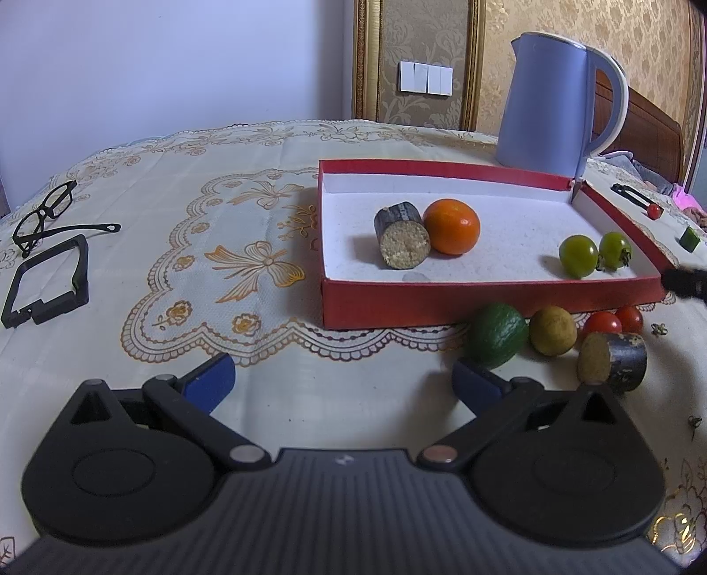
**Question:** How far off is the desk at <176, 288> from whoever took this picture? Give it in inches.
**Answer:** Approx. 7.6 inches

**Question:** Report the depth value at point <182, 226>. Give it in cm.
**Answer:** Approx. 25.9 centimetres

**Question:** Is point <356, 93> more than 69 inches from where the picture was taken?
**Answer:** No

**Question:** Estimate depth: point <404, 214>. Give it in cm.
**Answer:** Approx. 20.5 centimetres

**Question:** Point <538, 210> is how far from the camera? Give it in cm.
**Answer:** Approx. 30.2 centimetres

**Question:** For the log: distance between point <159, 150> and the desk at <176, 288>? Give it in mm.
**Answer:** Approx. 407 millimetres

